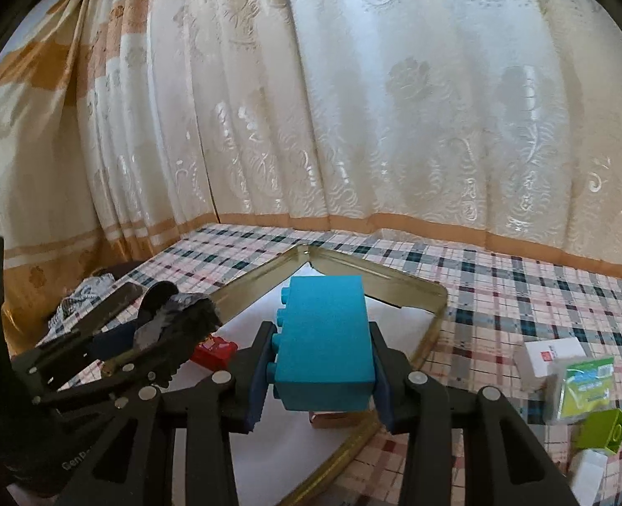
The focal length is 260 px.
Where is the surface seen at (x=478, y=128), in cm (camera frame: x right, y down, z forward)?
(23.0, -17.6, 26.8)

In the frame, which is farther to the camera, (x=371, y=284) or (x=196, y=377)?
(x=371, y=284)

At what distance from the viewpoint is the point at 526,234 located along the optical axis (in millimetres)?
297

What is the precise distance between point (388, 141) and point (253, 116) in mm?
264

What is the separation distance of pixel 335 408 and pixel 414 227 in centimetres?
37.7

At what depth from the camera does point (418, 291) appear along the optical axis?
9.36 inches

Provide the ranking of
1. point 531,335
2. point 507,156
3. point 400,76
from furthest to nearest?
point 400,76, point 507,156, point 531,335

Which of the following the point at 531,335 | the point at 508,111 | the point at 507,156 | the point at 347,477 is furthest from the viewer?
the point at 507,156

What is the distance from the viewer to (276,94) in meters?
0.380

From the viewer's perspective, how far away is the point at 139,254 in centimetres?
92.0

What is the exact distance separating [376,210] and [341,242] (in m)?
0.085

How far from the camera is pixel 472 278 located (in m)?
0.296

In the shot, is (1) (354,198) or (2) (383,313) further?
(1) (354,198)

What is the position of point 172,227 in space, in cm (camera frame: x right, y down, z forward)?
(-44.0, -8.4, 72.7)

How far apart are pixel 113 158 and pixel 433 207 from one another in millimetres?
1068

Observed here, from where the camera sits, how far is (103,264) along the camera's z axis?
2.983 feet

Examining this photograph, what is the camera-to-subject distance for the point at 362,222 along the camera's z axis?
444 mm

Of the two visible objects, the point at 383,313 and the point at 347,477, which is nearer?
the point at 347,477

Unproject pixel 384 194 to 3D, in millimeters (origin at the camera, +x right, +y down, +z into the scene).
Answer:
(125, -101, 418)

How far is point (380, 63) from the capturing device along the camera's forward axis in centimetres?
30.8

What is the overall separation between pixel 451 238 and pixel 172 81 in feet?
2.291

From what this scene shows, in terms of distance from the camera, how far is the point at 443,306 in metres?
0.192

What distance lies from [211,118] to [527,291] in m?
0.659
